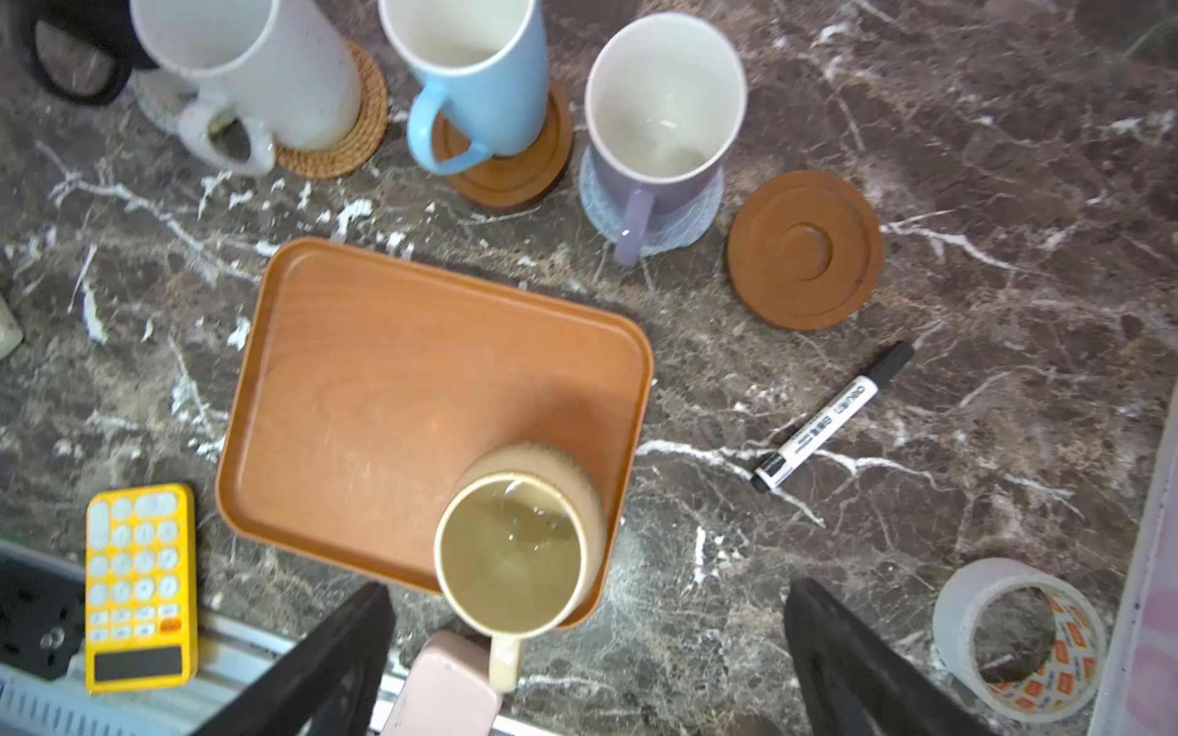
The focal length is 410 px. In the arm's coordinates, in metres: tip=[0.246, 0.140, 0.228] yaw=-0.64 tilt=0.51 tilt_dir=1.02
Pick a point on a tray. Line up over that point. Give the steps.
Tray: at (382, 382)
Spot straight below the gripper: (601, 456)
Error right in the image ≈ -0.171 m
Error up in the image ≈ 0.052 m
Image right, in the arm's axes = (cos(yaw), sin(yaw)) = (cos(-0.64), sin(-0.64)) = (0.802, -0.597)
Image up, in the arm's axes = (-sin(yaw), cos(yaw)) = (0.597, 0.802)
Move = error right × image right + error up × image up = -0.171 × (0.802, -0.597) + 0.052 × (0.597, 0.802) = (-0.106, 0.144) m
Goal = tip + move = (0.246, 0.140) + (-0.106, 0.144) = (0.140, 0.284) m
Length of the move = √((-0.106)² + 0.144²) = 0.179 m
Lined up before moving (within 0.02 m)? 0.179 ≥ 0.02, so no
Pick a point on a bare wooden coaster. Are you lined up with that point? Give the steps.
Bare wooden coaster: at (804, 250)
Spot straight below the gripper: (601, 456)
Error right in the image ≈ 0.149 m
Error up in the image ≈ 0.143 m
Image right, in the arm's axes = (cos(yaw), sin(yaw)) = (cos(-0.64), sin(-0.64)) = (0.802, -0.597)
Image up, in the arm's axes = (-sin(yaw), cos(yaw)) = (0.597, 0.802)
Move = error right × image right + error up × image up = 0.149 × (0.802, -0.597) + 0.143 × (0.597, 0.802) = (0.205, 0.026) m
Goal = tip + move = (0.246, 0.140) + (0.205, 0.026) = (0.451, 0.166) m
Length of the move = √(0.205² + 0.026²) = 0.207 m
Lined up (within 0.02 m)? 0.207 ≥ 0.02, so no
